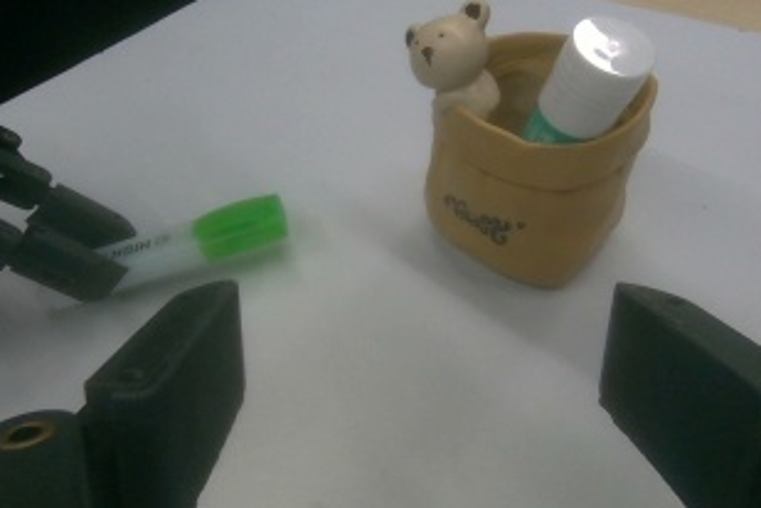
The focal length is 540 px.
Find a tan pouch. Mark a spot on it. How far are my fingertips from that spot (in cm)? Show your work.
Where the fingertips would meet: at (416, 307), depth ≈ 11.2 cm
Tan pouch: at (525, 198), depth ≈ 19.3 cm
Forward = object depth - fingertip depth = 19.3 - 11.2 = 8.1 cm
Right of the fingertips ≈ 4.6 cm
Down from the fingertips ≈ -3.5 cm
Straight-line distance = √(forward² + right² + down²) = √(8.1² + 4.6² + (-3.5)²) = 10.0 cm
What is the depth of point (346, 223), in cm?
27.5
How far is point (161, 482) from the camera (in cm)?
6.7
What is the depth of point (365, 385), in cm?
21.5
